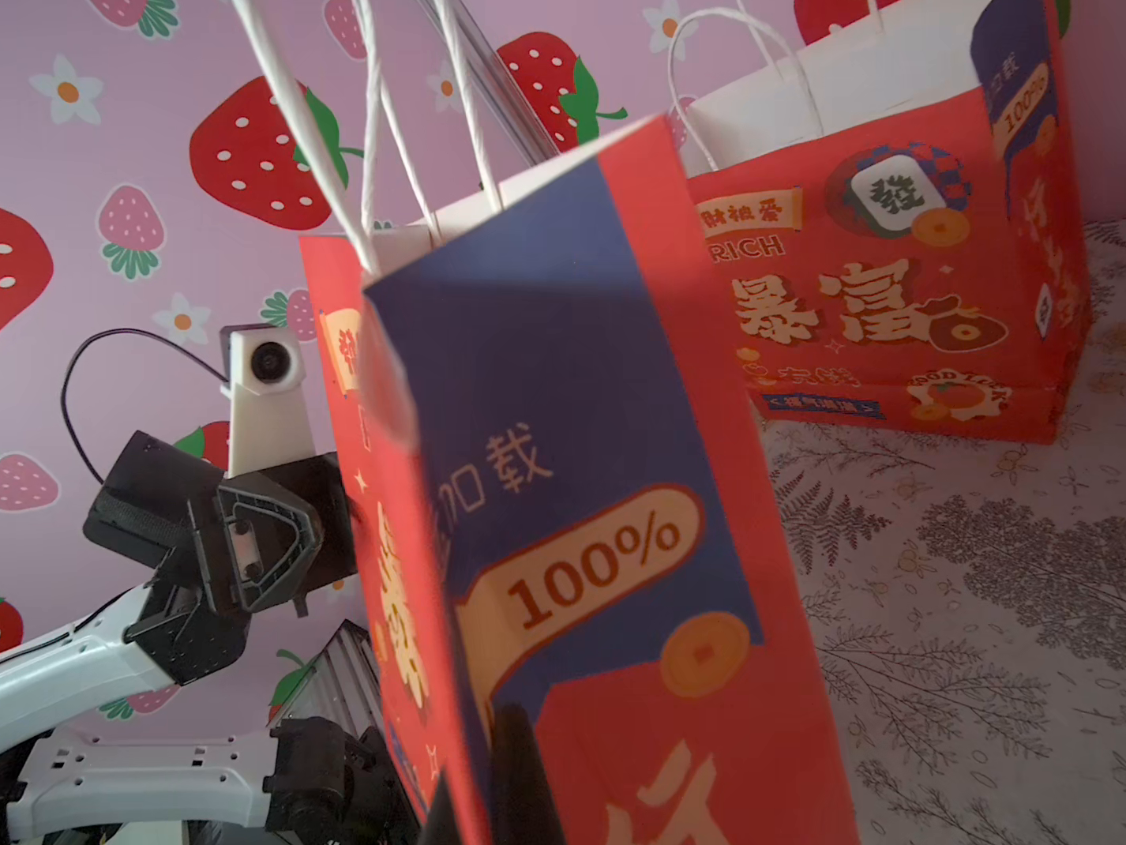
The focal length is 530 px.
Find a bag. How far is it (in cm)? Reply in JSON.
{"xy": [888, 203], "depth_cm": 30.5}
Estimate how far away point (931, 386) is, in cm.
39.5
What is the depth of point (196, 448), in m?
0.704
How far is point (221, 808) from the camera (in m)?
0.467
